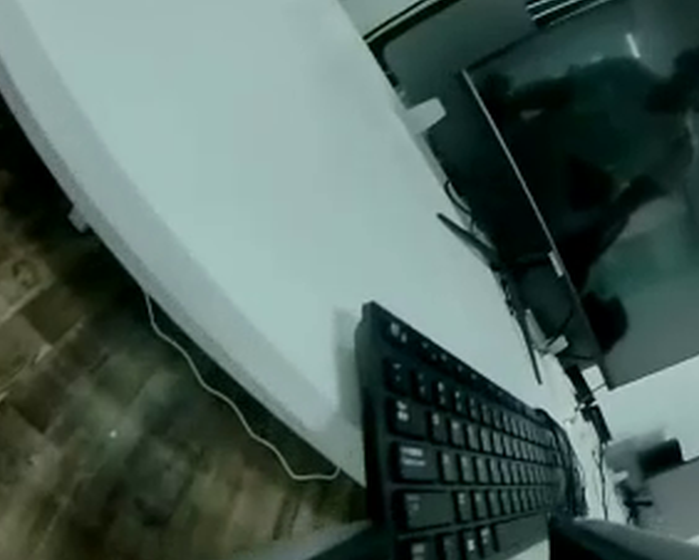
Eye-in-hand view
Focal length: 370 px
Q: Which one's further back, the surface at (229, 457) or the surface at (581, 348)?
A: Comparing the surface at (581, 348) and the surface at (229, 457), the more distant object is the surface at (229, 457).
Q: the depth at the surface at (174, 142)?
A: In this image, the depth of the surface at (174, 142) is roughly 158 millimeters.
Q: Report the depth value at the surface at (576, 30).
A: The depth of the surface at (576, 30) is 378 millimeters.
